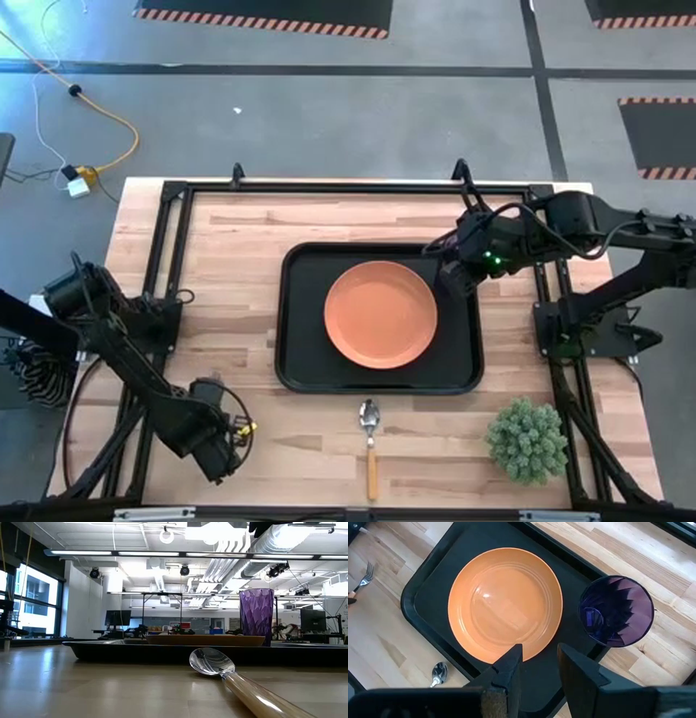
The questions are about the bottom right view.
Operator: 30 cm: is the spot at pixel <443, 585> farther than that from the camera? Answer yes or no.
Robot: Yes.
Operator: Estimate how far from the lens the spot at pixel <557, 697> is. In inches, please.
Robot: 14.3 in.
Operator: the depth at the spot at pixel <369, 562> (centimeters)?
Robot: 47.9 cm.
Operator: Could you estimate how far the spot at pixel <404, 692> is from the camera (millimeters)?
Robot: 34 mm.
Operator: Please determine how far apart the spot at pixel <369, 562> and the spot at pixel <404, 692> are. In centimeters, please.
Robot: 62.4 cm.
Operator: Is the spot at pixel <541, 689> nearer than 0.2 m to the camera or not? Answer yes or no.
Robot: No.
